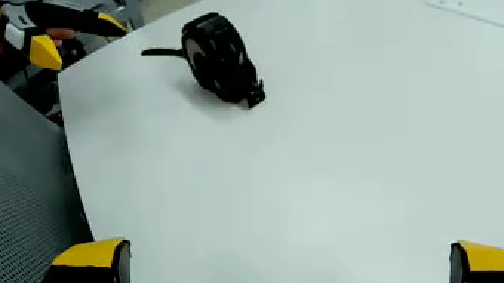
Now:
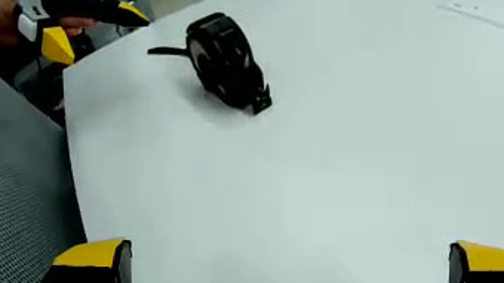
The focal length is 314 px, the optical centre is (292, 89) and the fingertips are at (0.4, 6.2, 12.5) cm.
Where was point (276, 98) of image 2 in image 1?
[269, 93]
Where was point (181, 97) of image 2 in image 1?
[177, 95]
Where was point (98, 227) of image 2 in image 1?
[103, 224]
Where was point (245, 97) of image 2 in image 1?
[240, 92]
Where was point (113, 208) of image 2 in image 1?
[114, 207]
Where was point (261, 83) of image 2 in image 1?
[255, 79]
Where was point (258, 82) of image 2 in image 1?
[252, 77]
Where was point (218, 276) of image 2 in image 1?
[215, 276]
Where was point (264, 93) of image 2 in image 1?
[258, 88]
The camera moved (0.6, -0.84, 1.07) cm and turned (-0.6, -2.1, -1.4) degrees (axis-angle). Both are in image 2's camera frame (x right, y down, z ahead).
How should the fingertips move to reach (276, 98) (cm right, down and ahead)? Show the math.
Match in image 1: (269, 93)
Lens distortion: small
Corrected for the turn = (269, 93) rotated by (0.6, 2.1, 1.4) degrees = (280, 89)
Shift in y = 89 - 98 = -9 px, too small to triangulate
Depth by eye ≈ 31.5 cm
Right of the camera = (x - centre x) × depth / focal length = (276 - 292) × 31.5 / 314 = -1.6 cm
Down from the camera = (y - centre y) × depth / focal length = (98 - 89) × 31.5 / 314 = 0.9 cm
Offset = (right, down, depth) - fingertips = (-1.6, 0.9, 31.5) - (0.4, 6.2, 12.5) = (-2.0, -5.3, 19.0) cm
Would the fingertips close on that exact spot? no
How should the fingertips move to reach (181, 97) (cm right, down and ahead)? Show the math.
Match in image 1: (177, 95)
Lens distortion: too large to triangulate
Depth by eye ≈ 34.1 cm
Right of the camera ≈ -12.6 cm
Down from the camera ≈ 0.9 cm
Offset = (right, down, depth) - fingertips = (-12.6, 0.9, 34.1) - (0.4, 6.2, 12.5) = (-13.0, -5.3, 21.6) cm
Would the fingertips close on that exact spot? no
